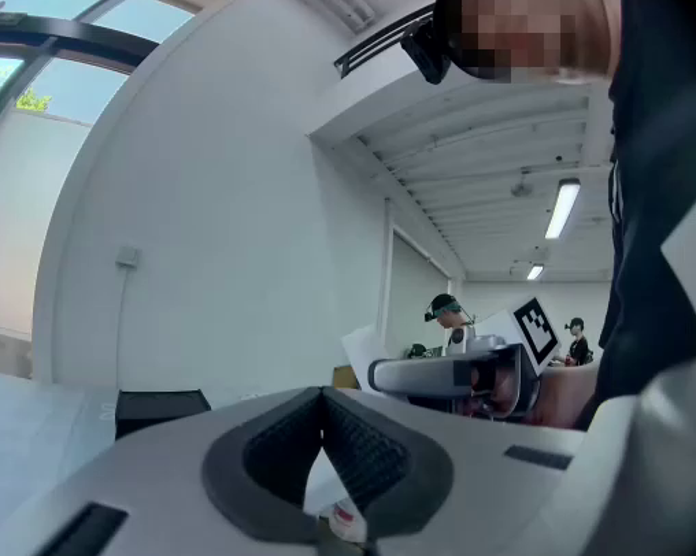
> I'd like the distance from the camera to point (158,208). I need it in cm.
66.7 cm
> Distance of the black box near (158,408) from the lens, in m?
0.338 m
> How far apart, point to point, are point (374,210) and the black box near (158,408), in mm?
2134 mm
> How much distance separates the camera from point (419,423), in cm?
6.7 cm
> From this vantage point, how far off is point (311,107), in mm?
1439 mm
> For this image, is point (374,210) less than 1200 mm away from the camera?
no
